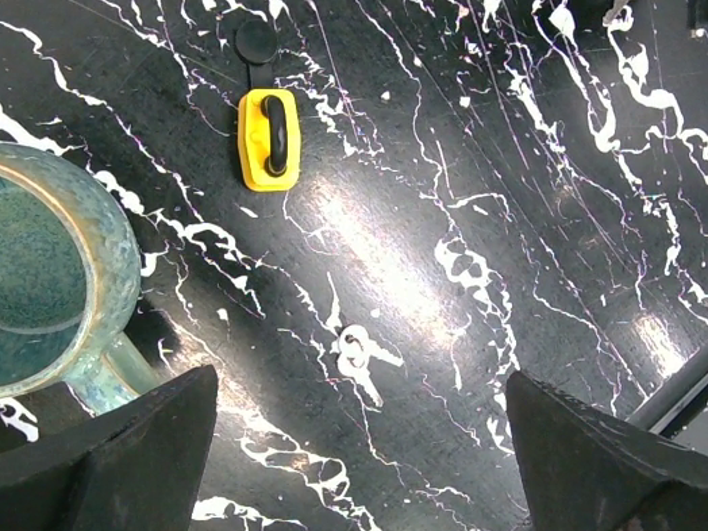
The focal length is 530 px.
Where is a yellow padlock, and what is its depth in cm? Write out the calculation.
Location: (270, 135)
Opposite edges: (269, 89), (269, 191)
Apparent size = 191 - 89 = 102 px
Real size ≈ 4.6 cm
Depth = focal length · real size / apparent size = 530 · 4.6 / 102 = 23.9 cm
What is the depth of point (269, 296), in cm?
30.6
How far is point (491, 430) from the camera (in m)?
0.363
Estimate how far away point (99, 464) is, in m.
0.084
